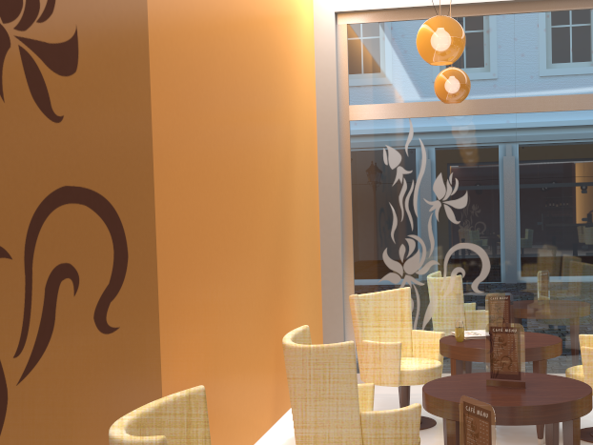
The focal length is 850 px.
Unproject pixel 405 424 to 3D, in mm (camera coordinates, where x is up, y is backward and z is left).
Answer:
(-958, -3947, -516)

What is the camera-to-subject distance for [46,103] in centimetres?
311

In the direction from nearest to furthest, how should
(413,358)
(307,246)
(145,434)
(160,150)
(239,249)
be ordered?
(145,434), (160,150), (239,249), (413,358), (307,246)

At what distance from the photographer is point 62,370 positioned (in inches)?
124

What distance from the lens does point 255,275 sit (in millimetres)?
5752

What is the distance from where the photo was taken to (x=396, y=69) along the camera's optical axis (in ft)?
25.9

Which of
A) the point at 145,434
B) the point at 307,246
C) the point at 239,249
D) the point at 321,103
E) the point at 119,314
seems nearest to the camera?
the point at 145,434

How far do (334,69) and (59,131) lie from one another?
501cm

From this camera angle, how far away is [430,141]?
7.83 meters

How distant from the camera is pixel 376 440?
390 cm

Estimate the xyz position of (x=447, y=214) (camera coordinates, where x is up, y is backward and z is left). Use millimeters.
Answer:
(71, -7800, -1406)

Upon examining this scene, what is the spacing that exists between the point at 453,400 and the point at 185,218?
1.66 metres

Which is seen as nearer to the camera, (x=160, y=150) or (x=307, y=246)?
(x=160, y=150)

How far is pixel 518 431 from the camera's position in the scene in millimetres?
6000

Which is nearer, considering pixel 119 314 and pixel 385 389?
pixel 119 314

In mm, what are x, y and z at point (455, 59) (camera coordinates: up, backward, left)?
(976, -5053, -952)

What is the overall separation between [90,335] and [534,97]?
541cm

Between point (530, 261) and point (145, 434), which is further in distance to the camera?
point (530, 261)

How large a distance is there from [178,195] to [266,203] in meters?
1.75

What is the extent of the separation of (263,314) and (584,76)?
149 inches

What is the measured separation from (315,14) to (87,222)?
16.7 ft

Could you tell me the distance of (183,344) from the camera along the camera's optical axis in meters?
4.37

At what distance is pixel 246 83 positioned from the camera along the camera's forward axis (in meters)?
5.67
